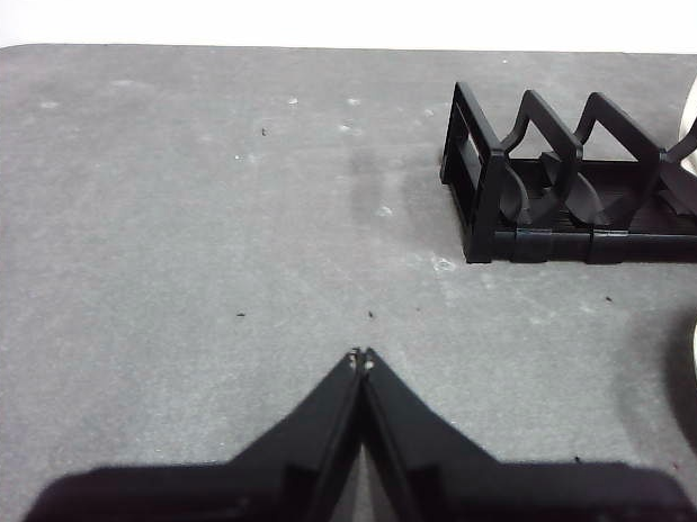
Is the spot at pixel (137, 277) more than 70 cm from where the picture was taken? No
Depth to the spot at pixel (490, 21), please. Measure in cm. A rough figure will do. About 71 cm
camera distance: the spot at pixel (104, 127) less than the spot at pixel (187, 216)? No
